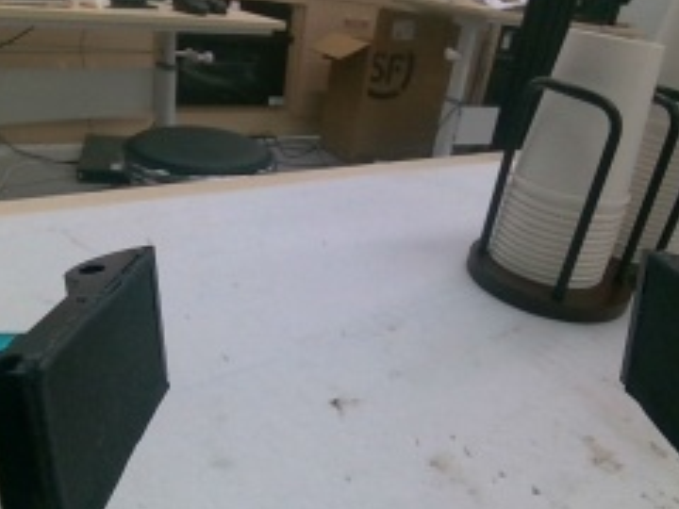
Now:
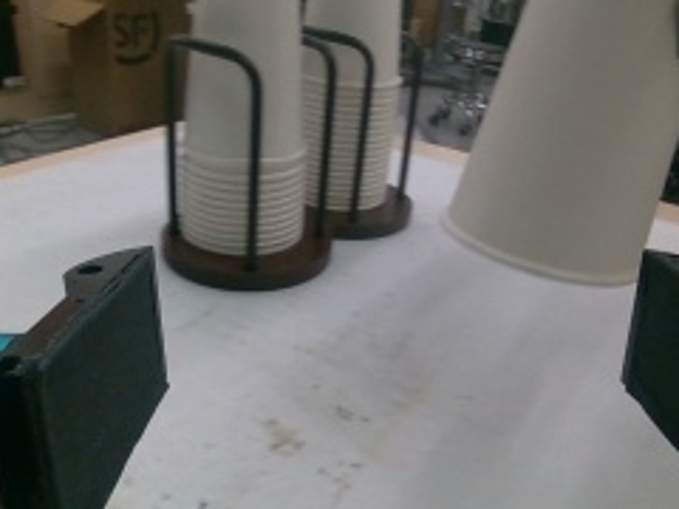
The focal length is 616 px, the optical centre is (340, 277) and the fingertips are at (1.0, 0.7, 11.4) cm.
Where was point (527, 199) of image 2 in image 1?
out of view
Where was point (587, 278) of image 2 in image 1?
out of view
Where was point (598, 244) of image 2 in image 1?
out of view
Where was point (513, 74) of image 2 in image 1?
out of view
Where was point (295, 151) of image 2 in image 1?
[623, 198]
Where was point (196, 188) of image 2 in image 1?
[520, 215]
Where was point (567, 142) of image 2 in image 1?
out of view
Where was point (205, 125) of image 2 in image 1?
[542, 159]
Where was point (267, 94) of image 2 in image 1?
[620, 140]
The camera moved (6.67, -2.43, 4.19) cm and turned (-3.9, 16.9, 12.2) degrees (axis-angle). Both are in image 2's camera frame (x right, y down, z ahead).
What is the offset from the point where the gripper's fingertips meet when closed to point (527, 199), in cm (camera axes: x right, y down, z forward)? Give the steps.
Same point in image 1: out of view, so can't triangulate
Estimated depth: about 19.3 cm
Right of the camera = (x - centre x) * depth / focal length = (527 - 340) * 19.3 / 616 = 5.9 cm
Down from the camera = (y - centre y) * depth / focal length = (199 - 277) * 19.3 / 616 = -2.4 cm
From the fingertips = (right, down, depth) - fingertips = (5.9, -2.4, 19.3) - (1.0, 0.7, 11.4) = (4.9, -3.1, 7.9) cm
Between the fingers? no
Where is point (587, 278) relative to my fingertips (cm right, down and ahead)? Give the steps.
Same point in image 1: out of view, so can't triangulate
Estimated depth: about 19.5 cm
Right of the camera = (x - centre x) * depth / focal length = (587 - 340) * 19.5 / 616 = 7.8 cm
Down from the camera = (y - centre y) * depth / focal length = (278 - 277) * 19.5 / 616 = 0.0 cm
From the fingertips = (right, down, depth) - fingertips = (7.8, 0.0, 19.5) - (1.0, 0.7, 11.4) = (6.8, -0.7, 8.1) cm
Between the fingers? no
